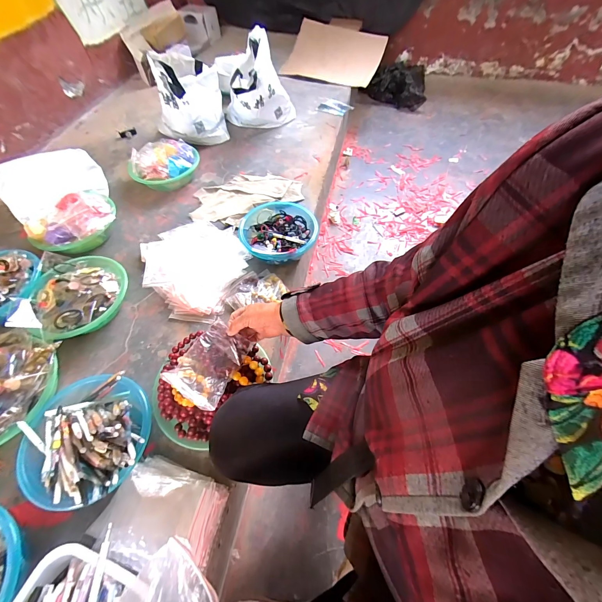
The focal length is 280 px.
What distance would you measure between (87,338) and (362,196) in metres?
1.142

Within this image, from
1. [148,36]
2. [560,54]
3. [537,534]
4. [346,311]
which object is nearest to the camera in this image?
[537,534]

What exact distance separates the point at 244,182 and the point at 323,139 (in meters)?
0.417

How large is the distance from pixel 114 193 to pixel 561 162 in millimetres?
1246

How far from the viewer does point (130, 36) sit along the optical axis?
1.522m

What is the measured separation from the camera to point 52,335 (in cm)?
64.9

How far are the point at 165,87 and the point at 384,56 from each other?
4.411 ft

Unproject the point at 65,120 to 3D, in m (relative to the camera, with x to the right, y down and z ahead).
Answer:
(-1.090, -0.832, 1.314)

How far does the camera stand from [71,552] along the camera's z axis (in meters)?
0.447

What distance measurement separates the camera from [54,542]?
500 millimetres

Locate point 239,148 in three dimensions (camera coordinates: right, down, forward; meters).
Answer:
(-0.253, -0.629, 1.177)

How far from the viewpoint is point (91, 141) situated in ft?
4.098

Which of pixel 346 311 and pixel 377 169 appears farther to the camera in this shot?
pixel 377 169

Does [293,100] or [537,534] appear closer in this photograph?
[537,534]

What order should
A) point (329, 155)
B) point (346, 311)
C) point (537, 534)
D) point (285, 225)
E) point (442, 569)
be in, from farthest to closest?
point (329, 155) → point (285, 225) → point (346, 311) → point (442, 569) → point (537, 534)

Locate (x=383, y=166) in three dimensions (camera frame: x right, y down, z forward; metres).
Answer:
(0.412, -0.671, 1.414)

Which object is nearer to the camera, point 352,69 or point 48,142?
point 48,142

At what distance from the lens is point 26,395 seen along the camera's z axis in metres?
0.570

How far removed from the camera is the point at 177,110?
1086 millimetres

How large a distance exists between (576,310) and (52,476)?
2.379 feet

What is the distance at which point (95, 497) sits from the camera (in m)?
0.465

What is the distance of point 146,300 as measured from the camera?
2.515ft

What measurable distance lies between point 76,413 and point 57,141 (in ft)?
4.351
